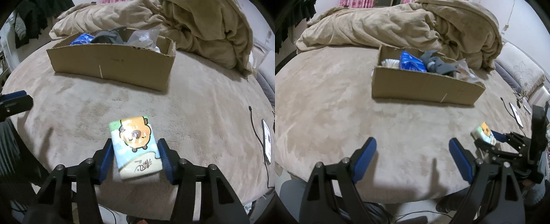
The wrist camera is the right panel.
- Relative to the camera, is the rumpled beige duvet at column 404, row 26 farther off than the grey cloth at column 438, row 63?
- Yep
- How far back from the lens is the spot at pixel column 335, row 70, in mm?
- The range from the camera to the spot at pixel column 335, row 70 is 219 mm.
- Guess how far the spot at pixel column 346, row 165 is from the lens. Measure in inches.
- From the lens, the spot at pixel column 346, row 165 is about 2.5 in away.
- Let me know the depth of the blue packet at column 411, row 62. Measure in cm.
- The blue packet at column 411, row 62 appears at a camera distance of 18.8 cm.
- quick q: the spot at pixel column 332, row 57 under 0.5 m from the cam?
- Yep
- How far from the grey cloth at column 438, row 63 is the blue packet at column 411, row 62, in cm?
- In the real scene, the blue packet at column 411, row 62 and the grey cloth at column 438, row 63 are separated by 5.5 cm, point to point.
